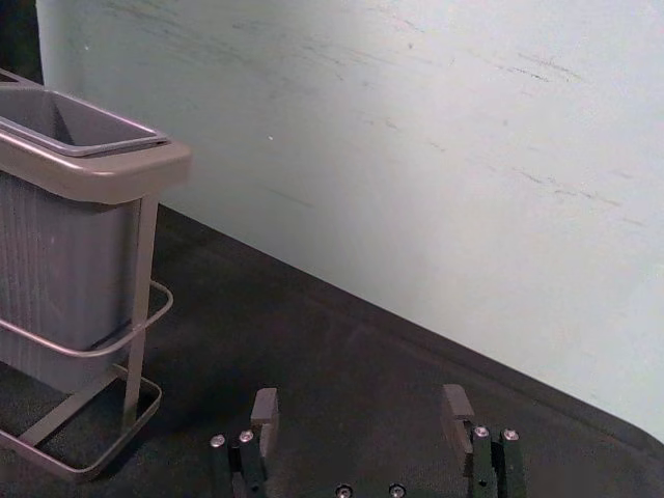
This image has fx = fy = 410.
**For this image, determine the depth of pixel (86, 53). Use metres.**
0.772 m

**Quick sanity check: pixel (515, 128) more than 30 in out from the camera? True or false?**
false

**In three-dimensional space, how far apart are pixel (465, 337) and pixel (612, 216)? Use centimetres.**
30.3 cm

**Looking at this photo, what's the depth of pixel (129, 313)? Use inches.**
7.6 in

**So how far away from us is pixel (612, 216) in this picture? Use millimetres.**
585 mm

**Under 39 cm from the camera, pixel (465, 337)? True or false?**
false

